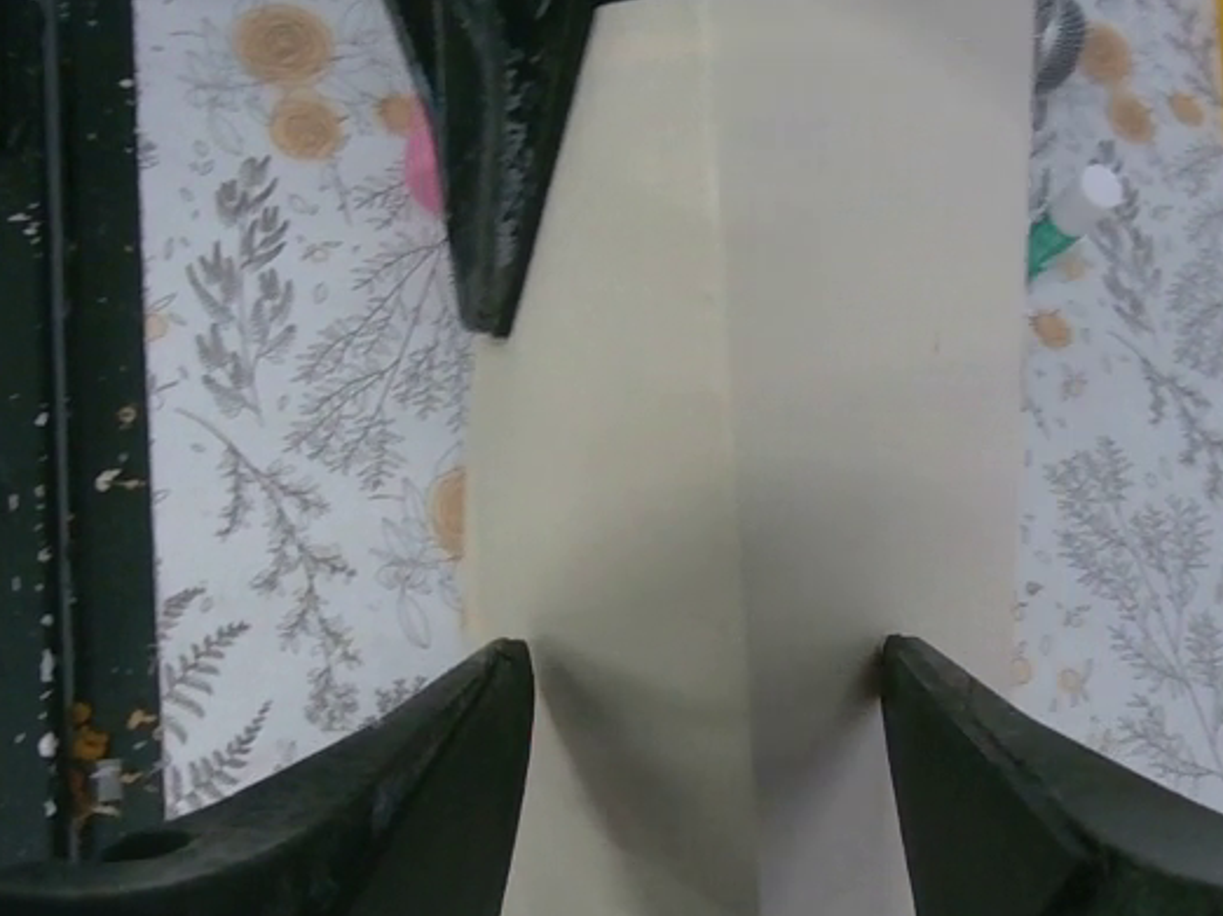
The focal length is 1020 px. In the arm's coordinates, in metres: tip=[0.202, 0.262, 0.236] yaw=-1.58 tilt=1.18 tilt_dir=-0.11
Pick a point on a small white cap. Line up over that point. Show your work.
Small white cap: at (1090, 197)
Spot straight below the gripper: (704, 660)
Gap right in the image ≈ 0.192 m
Gap up in the image ≈ 0.218 m
Image right, in the arm's axes = (cos(yaw), sin(yaw)) = (cos(-1.58), sin(-1.58)) = (-0.009, -1.000)
Image up, in the arm's axes = (-sin(yaw), cos(yaw)) = (1.000, -0.009)
Move = gap right * image right + gap up * image up = 0.192 * (-0.009, -1.000) + 0.218 * (1.000, -0.009) = (0.216, -0.194) m
Goal = tip + move = (0.202, 0.262) + (0.216, -0.194) = (0.418, 0.068) m
Length of the move = sqrt(0.216^2 + (-0.194)^2) = 0.290 m
Lined up to begin with (within 0.02 m)? 0.290 >= 0.02, so no
